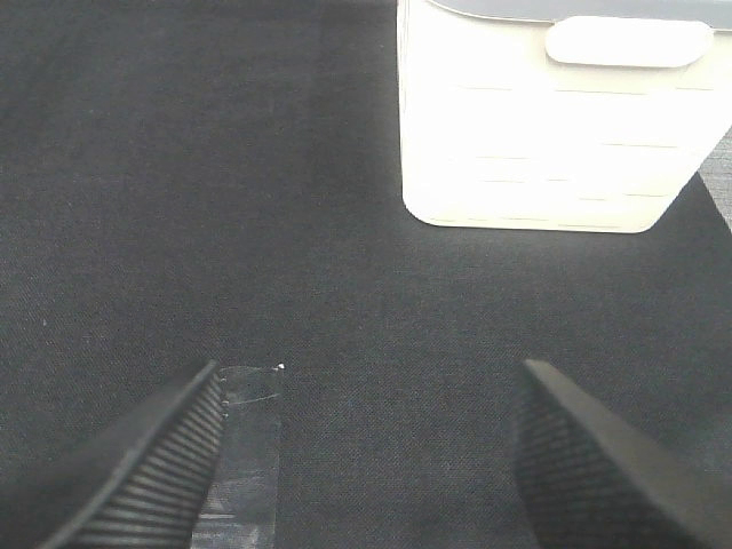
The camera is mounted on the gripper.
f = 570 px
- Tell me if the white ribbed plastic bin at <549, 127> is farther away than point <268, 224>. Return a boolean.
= False
